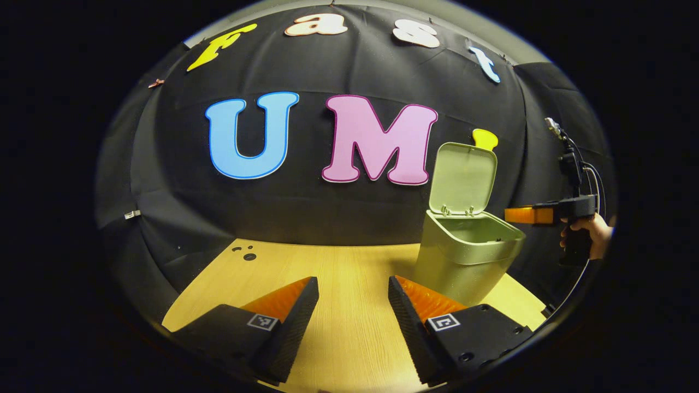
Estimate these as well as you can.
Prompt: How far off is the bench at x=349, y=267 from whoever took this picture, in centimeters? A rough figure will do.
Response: The distance from the camera to the bench at x=349, y=267 is 56cm.

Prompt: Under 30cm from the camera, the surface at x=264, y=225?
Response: no

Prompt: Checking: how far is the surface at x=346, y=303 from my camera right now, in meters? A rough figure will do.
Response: The z-distance from the camera to the surface at x=346, y=303 is 0.40m.

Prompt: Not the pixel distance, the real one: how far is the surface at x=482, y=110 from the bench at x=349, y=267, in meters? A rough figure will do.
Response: The distance separating the surface at x=482, y=110 and the bench at x=349, y=267 is roughly 0.86m.

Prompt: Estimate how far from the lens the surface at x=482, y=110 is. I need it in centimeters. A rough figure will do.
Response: The estimated depth of the surface at x=482, y=110 from the camera is 45cm.

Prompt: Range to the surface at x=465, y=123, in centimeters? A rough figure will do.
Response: The surface at x=465, y=123 lies at roughly 47cm from the camera.

